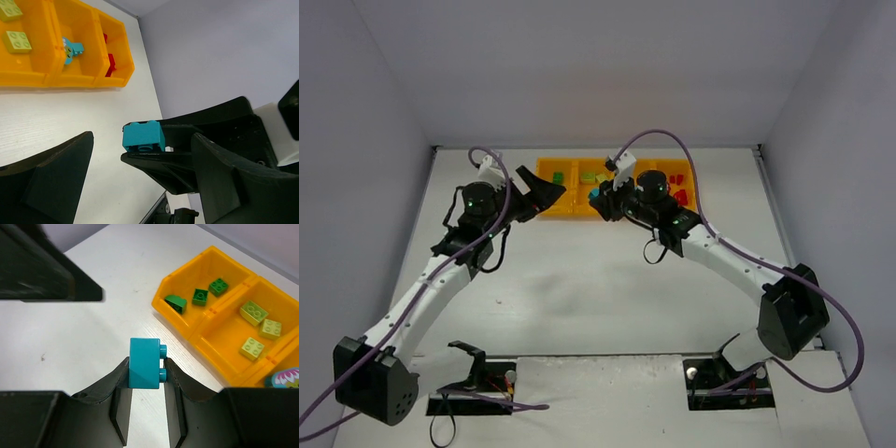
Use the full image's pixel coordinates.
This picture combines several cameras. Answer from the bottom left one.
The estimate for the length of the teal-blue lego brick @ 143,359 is 3.1 centimetres.
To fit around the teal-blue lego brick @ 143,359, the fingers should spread 1.9 centimetres.
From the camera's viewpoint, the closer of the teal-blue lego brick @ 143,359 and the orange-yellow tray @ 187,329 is the teal-blue lego brick.
